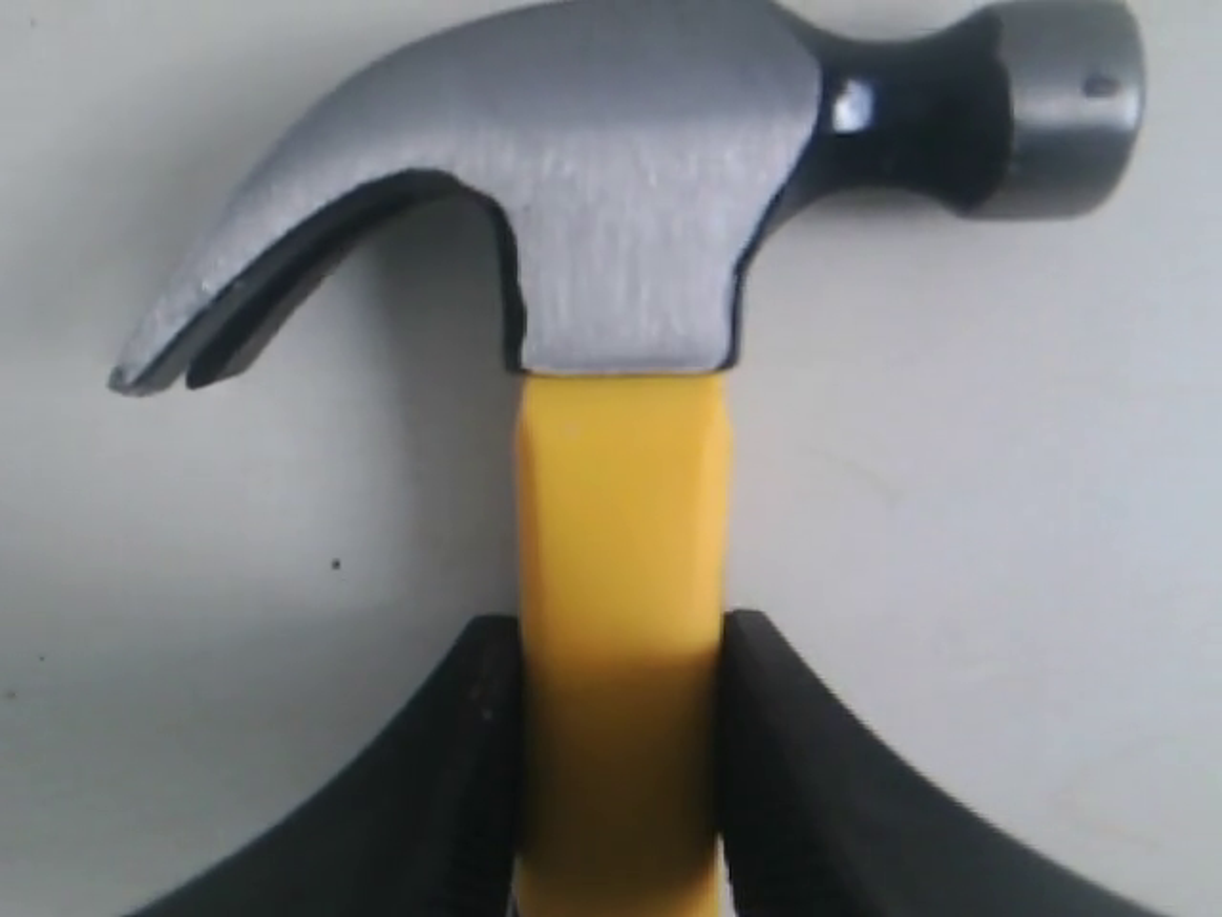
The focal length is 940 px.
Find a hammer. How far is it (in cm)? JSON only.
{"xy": [634, 142], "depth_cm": 8.8}
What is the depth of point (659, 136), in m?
0.088
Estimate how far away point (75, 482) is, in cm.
13.2
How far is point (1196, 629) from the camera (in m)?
0.125
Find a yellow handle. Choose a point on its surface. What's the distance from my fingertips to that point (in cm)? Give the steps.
Where the fingertips would meet: pixel (619, 686), depth ≈ 12.0 cm
Yellow handle: pixel (621, 457), depth ≈ 9.6 cm
Forward = object depth − fingertip depth = 9.6 − 12.0 = -2.4 cm
Right of the fingertips ≈ 0.0 cm
Down from the fingertips ≈ -3.0 cm
Distance = √(forward² + right² + down²) = √((-2.4)² + 0.0² + (-3.0)²) = 3.8 cm
